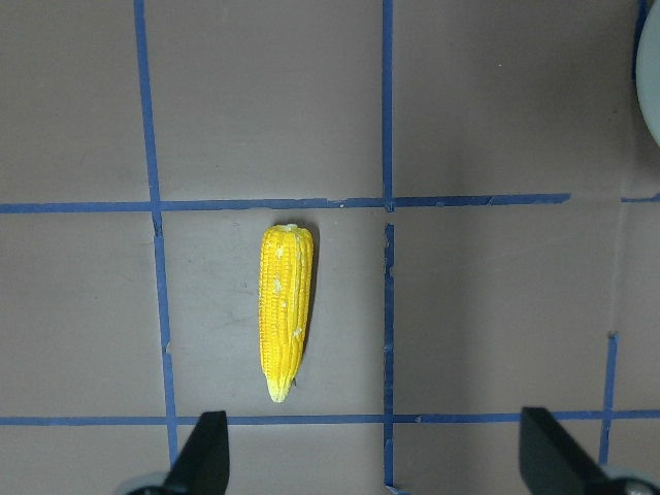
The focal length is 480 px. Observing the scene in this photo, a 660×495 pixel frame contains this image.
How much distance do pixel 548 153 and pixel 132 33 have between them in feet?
1.40

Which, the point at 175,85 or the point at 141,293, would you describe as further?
the point at 141,293

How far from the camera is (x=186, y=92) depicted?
471mm

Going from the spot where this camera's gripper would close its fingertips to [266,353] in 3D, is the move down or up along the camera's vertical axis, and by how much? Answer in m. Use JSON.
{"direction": "down", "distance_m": 0.050}

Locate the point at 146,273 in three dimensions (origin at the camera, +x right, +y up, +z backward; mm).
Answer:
(-198, -29, -503)

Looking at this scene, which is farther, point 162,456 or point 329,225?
point 162,456

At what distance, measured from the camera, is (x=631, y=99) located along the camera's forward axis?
0.47m

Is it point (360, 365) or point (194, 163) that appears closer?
point (194, 163)

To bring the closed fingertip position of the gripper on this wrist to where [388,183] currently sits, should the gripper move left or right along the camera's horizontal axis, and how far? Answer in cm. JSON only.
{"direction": "right", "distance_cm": 4.3}

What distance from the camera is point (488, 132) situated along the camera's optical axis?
1.559 feet

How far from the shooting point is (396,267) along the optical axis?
50.0cm

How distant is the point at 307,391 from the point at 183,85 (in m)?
0.34

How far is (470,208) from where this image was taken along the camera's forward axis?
1.602 feet

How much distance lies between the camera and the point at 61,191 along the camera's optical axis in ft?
1.60

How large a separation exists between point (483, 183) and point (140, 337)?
39.7 cm

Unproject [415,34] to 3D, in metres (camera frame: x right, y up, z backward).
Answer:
(0.078, 0.205, -0.460)

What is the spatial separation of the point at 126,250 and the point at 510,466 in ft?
1.59

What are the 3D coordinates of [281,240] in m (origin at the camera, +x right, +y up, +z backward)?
(-0.052, 0.006, -0.462)

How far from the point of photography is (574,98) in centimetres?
46.9

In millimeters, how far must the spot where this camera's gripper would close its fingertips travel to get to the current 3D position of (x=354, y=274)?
343

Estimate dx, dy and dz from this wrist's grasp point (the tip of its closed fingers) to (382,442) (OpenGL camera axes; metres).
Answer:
(0.041, -0.161, -0.373)

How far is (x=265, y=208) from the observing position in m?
0.49

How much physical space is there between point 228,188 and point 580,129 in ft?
1.17

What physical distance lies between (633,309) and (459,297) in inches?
7.32

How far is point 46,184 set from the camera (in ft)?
1.60
